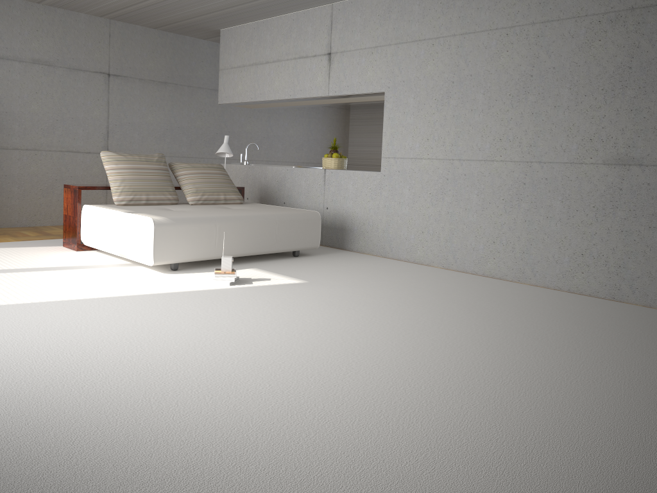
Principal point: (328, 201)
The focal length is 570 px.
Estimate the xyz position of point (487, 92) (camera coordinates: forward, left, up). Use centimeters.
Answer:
(578, -162, 111)

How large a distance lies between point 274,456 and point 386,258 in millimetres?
4715

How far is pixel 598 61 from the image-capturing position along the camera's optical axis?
5.01 metres

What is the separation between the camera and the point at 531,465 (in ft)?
6.86

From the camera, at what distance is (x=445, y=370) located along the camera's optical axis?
3048mm

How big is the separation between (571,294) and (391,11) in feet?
12.2

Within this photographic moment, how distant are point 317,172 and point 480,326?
4003mm

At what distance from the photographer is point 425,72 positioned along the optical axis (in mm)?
6310

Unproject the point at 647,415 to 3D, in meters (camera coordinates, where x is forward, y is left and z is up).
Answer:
(2.58, -1.45, -0.97)

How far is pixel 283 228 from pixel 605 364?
12.1 feet

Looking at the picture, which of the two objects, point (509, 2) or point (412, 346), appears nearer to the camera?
point (412, 346)

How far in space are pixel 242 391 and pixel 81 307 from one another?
1.87 m

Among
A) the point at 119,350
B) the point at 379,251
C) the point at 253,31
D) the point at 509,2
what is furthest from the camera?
the point at 253,31

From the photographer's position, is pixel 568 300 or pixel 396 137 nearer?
pixel 568 300

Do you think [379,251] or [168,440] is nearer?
[168,440]

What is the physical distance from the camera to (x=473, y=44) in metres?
5.88

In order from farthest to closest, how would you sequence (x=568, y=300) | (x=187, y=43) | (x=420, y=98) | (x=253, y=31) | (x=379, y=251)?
1. (x=187, y=43)
2. (x=253, y=31)
3. (x=379, y=251)
4. (x=420, y=98)
5. (x=568, y=300)

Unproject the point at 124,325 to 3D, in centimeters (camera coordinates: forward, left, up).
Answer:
(359, 129, -79)

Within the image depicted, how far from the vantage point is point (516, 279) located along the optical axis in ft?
18.3

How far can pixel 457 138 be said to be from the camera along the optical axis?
6.03 m

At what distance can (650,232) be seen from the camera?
474 cm

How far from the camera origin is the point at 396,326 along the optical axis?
3846 millimetres

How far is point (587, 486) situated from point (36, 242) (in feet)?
21.3
